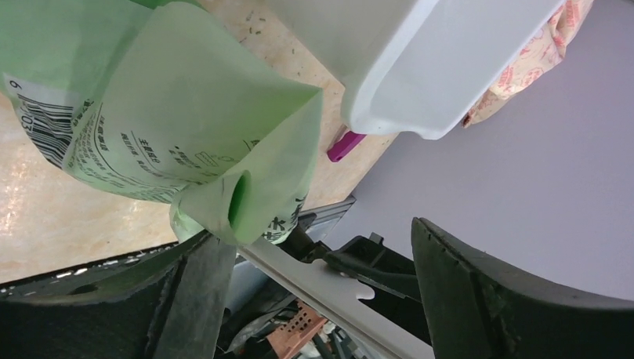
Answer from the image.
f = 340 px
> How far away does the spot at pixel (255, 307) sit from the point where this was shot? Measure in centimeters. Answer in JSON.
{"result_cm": 90.1}
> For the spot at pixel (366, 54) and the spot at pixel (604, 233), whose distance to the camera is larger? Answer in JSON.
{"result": "spot at pixel (604, 233)"}
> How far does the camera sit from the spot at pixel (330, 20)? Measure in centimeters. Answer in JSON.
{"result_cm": 22.0}
